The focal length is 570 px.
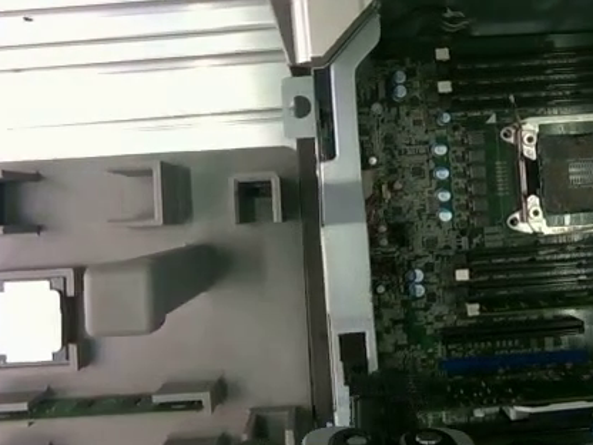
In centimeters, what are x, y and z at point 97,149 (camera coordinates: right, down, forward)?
(-13.1, -4.9, 38.5)

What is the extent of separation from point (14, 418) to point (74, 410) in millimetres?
33

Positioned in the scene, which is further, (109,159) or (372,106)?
(109,159)

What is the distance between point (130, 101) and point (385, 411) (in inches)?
12.00

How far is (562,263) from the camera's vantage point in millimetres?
345

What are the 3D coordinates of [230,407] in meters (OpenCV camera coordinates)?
(-0.042, 0.119, 0.378)

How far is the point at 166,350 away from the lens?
38.0cm

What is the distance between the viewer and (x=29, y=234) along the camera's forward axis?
0.38 m

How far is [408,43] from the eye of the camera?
349 mm

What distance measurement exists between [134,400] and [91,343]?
47 mm

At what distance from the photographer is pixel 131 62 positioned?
38.3 centimetres

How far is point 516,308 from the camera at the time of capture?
34.5 centimetres

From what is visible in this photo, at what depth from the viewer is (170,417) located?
380mm

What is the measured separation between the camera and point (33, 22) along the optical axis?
1.269 feet

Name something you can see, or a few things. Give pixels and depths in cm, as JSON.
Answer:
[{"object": "open cpu socket", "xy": [579, 169], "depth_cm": 34.2}]

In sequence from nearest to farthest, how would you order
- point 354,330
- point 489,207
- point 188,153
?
point 354,330 < point 489,207 < point 188,153

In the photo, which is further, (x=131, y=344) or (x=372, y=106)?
(x=131, y=344)

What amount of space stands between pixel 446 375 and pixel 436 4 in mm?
216
